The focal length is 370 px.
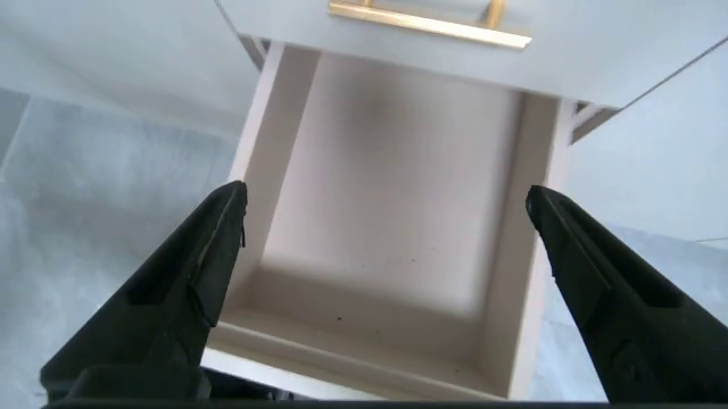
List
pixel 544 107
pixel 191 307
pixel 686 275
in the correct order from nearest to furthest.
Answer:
pixel 191 307 < pixel 544 107 < pixel 686 275

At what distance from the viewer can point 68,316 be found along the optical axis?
91.1 cm

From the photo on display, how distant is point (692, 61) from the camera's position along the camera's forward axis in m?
0.29

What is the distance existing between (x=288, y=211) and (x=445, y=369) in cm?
28.8

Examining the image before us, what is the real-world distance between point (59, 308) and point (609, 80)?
119.7cm

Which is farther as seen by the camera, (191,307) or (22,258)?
(22,258)

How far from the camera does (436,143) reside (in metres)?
0.54

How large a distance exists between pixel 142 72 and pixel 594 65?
58.4cm

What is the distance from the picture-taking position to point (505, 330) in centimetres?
40.9

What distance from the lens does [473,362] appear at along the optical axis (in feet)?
1.57

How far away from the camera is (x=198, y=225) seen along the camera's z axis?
9.3 cm

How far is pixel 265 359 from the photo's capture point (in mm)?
349

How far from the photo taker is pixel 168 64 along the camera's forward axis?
19.74 inches

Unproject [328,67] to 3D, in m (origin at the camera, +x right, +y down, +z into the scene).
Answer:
(-0.052, -0.204, 0.557)

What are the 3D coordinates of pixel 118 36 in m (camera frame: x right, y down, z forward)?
(-0.302, -0.207, 0.456)

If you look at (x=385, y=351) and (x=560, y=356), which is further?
(x=560, y=356)

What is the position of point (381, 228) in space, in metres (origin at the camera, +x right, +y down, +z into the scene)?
(0.026, 0.036, 0.521)

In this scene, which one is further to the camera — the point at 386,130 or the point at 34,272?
the point at 34,272

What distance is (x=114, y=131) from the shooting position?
37.62 inches

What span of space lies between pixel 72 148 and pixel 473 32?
3.562 feet

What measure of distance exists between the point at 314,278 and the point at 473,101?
0.34 meters

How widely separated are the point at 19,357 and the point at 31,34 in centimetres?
83.0

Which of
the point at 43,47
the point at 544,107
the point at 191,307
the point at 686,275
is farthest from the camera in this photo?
the point at 686,275
